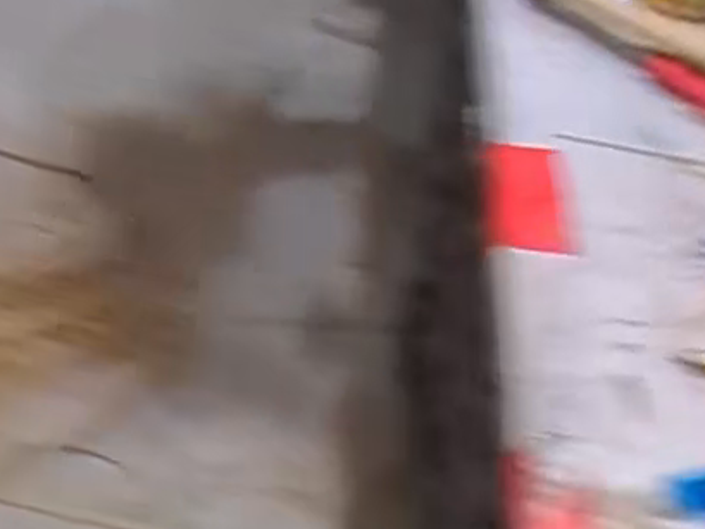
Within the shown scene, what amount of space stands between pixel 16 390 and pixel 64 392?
6.1 centimetres

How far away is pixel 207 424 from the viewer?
151.3cm

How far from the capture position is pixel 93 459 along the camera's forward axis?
57.19 inches

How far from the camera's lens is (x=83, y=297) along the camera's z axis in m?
1.677

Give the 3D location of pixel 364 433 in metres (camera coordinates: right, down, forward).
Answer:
(0.019, 0.216, 1.446)

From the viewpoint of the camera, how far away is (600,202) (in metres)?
0.734

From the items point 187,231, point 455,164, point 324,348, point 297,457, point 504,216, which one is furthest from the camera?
point 187,231

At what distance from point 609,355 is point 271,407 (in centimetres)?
96.2

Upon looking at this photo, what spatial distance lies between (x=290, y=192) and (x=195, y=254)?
177mm

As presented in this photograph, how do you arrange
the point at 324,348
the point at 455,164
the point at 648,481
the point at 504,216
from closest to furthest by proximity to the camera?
the point at 648,481
the point at 504,216
the point at 455,164
the point at 324,348

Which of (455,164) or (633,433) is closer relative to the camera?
(633,433)

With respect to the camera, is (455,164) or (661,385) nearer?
(661,385)

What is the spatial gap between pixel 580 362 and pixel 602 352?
19 millimetres

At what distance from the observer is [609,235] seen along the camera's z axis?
71.1cm

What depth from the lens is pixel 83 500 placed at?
55.41 inches

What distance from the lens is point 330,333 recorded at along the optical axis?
161.0cm

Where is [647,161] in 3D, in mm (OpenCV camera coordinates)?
(212, -74, 761)

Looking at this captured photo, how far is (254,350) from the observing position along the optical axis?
1.620 meters

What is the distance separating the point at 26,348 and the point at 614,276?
1094mm

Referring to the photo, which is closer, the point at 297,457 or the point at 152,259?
the point at 297,457

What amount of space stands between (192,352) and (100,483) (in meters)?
0.259

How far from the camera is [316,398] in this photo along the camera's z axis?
1.521 m

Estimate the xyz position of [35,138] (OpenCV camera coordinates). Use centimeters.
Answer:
(-54.3, -22.1, 192.0)
